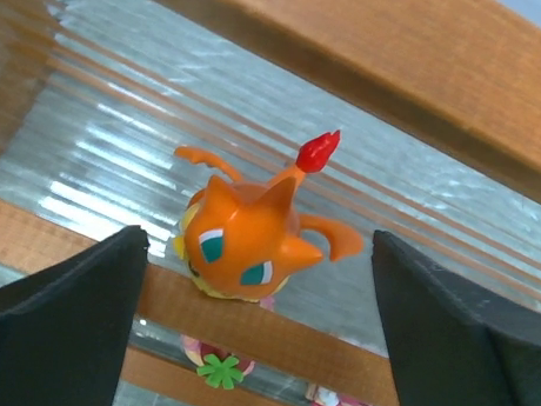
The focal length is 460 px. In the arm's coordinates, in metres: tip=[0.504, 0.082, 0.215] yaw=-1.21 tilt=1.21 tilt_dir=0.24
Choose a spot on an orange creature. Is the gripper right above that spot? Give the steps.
Orange creature: at (240, 245)
Spot straight below the gripper: (258, 238)
Offset right in the picture: about -0.008 m
Offset up in the picture: about -0.004 m
Picture right, in the arm's axes = (cos(yaw), sin(yaw)) = (cos(-1.21), sin(-1.21)) = (0.353, -0.936)
Picture up, in the arm's axes = (-sin(yaw), cos(yaw)) = (0.936, 0.353)
Move = offset right * picture right + offset up * picture up = -0.008 * (0.353, -0.936) + (-0.004) * (0.936, 0.353) = (-0.007, 0.006) m
Target = tip + move = (0.504, 0.082) + (-0.007, 0.006) = (0.497, 0.088) m
Length of the move = sqrt((-0.007)^2 + 0.006^2) = 0.009 m
Lined up (within 0.02 m)? 0.009 < 0.02, so yes
